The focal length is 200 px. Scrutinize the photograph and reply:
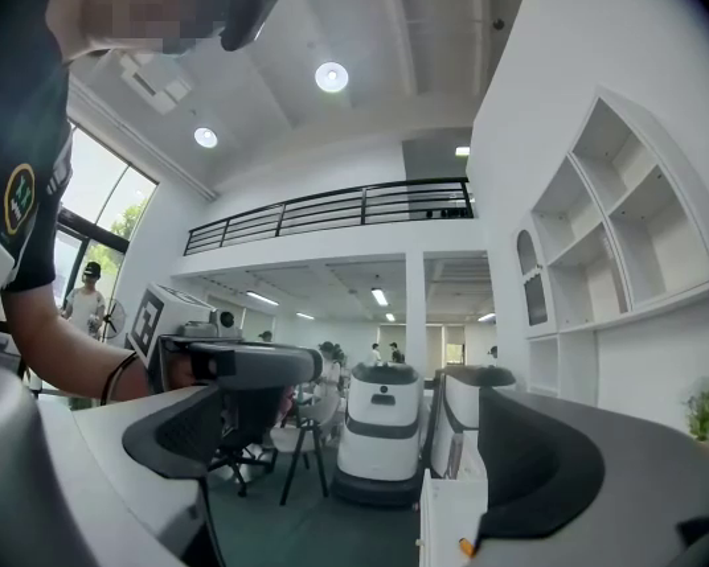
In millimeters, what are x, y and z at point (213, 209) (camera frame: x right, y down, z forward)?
(-3409, -1838, 4097)

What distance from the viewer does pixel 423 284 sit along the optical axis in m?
2.22

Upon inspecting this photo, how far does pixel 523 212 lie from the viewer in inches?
49.50

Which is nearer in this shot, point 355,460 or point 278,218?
point 355,460

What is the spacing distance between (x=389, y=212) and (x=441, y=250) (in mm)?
964

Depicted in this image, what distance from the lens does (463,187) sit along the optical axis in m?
2.62

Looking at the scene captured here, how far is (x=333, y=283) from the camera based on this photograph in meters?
4.03

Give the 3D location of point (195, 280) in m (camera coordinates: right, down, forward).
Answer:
(-3.997, -0.097, 4.198)

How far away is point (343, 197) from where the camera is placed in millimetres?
3057

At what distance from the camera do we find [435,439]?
1289mm

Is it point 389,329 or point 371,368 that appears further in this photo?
point 389,329

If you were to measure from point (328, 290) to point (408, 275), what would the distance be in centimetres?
255.1

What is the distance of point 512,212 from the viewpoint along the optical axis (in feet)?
4.70

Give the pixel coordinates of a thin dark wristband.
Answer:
(107,386)

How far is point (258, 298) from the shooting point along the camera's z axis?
15.684 feet

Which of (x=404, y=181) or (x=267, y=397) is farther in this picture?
(x=404, y=181)

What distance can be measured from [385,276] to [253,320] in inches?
187.55

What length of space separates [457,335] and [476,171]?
16.081 ft
